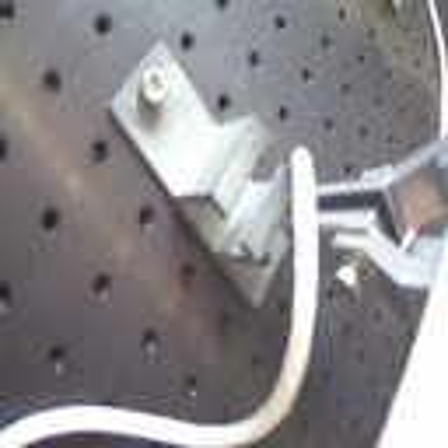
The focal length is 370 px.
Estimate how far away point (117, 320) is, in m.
0.123
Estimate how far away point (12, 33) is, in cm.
9.9
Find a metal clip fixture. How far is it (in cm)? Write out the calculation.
Position in the image: (204, 166)
Edges: (176, 198), (263, 134)
Size in the image = √((263 - 176)² + (198 - 134)²) = 108 px
Real size ≈ 3.5 cm
Distance from the camera = focal length · real size / size in the image = 370 · 3.5 / 108 = 12.0 cm
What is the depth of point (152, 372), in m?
0.131
